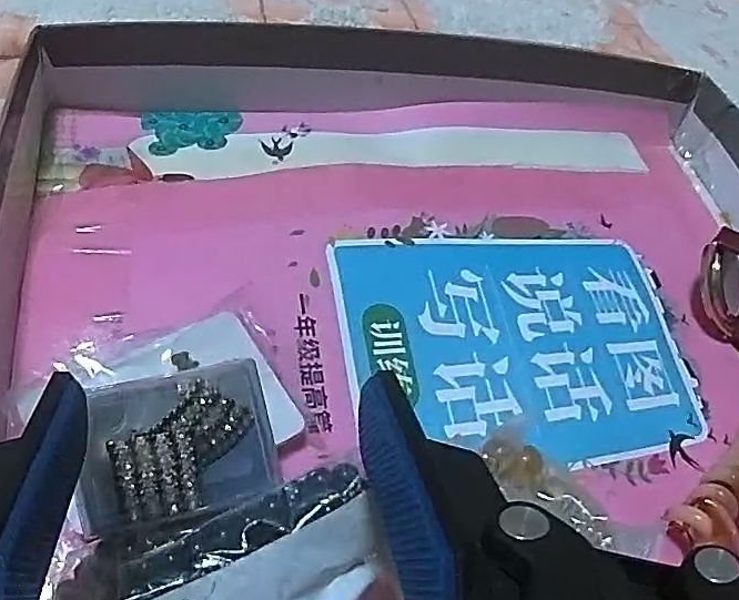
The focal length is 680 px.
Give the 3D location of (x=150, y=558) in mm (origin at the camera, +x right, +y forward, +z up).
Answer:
(-39, 118, -50)

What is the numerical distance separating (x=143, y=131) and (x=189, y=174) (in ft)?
0.09

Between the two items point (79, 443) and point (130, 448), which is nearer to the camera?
point (79, 443)

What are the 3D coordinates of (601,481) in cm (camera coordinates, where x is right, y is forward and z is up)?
(7.0, 18.9, -5.4)

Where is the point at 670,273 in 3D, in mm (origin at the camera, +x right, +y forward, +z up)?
(120, 252, 8)

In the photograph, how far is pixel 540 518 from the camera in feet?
0.28

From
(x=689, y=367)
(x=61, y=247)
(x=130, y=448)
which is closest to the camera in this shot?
(x=130, y=448)

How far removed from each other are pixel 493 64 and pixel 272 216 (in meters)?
0.12

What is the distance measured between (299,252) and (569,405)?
97 millimetres

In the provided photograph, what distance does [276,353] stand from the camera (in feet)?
0.62

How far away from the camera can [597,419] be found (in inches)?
7.92

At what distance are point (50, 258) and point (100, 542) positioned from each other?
101 millimetres

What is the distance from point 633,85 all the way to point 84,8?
25.7 cm

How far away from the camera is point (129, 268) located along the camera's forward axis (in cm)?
19.4

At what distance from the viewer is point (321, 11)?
1.009ft

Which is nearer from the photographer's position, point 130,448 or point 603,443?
point 130,448

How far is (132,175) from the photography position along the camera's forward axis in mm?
217

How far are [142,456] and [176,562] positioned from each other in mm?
23

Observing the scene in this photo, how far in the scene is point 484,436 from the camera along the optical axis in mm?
187

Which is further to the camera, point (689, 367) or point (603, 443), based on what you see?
point (689, 367)

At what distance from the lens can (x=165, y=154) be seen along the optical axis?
227 mm

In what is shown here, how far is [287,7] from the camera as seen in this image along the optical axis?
1.003ft

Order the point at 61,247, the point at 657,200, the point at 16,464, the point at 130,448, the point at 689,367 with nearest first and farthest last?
1. the point at 16,464
2. the point at 130,448
3. the point at 61,247
4. the point at 689,367
5. the point at 657,200
